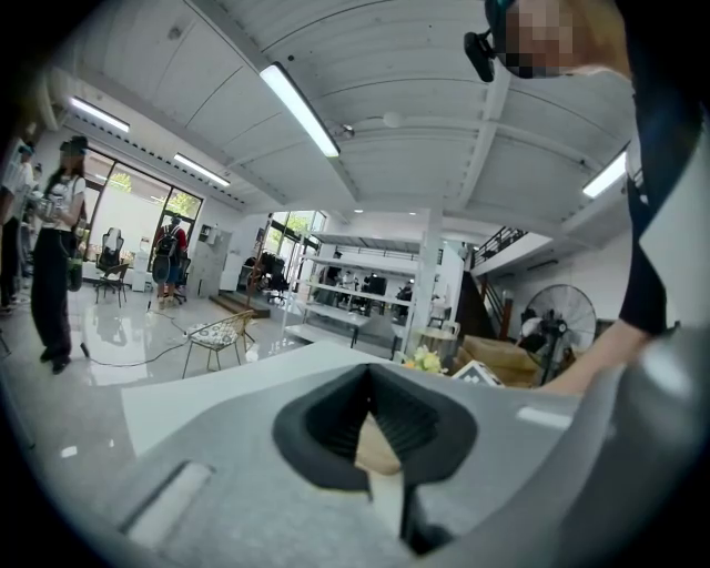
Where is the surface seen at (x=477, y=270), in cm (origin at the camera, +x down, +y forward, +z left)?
(-47.1, 539.5, -428.3)

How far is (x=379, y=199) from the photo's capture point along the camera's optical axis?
294.4 cm

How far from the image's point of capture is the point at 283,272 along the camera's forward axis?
4.75 meters

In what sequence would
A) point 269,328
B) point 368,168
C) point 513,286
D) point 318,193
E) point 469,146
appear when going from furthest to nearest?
point 513,286
point 318,193
point 269,328
point 368,168
point 469,146

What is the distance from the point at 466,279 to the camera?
16.209 feet

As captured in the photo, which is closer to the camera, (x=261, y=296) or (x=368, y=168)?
(x=368, y=168)

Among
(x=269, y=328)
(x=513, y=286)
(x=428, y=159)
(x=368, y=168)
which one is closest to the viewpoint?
(x=428, y=159)

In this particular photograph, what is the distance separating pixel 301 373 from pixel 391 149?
2.54 metres

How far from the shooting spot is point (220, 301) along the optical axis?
10.509ft

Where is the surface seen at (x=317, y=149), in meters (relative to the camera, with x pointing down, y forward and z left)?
(-1.964, 2.033, 0.622)

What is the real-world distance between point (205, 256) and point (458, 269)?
6553 mm

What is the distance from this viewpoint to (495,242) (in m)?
4.83

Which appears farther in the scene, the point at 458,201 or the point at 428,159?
the point at 458,201

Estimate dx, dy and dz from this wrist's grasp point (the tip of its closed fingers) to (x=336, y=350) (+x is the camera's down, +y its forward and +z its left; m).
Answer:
(0.264, 0.646, 0.119)

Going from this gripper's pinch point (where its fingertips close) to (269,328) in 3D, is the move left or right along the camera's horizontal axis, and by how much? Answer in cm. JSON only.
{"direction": "left", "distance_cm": 168.5}

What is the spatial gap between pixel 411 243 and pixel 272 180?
3.07 metres

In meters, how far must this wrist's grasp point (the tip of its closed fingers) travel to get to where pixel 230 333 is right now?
1.57

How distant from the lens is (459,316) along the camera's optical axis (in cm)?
428.4

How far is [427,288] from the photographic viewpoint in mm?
2499

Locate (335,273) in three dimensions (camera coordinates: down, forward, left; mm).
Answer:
(-199, 3447, 513)

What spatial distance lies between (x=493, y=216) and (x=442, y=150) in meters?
1.48

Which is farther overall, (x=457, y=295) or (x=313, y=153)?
(x=457, y=295)

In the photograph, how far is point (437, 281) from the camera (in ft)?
16.32

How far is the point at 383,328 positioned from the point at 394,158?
91.74 inches

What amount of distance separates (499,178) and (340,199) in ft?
9.27

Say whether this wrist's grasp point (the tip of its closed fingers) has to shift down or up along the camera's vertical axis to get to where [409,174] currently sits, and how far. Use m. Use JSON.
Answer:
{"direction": "up", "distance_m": 1.720}

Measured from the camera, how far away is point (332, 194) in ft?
10.78
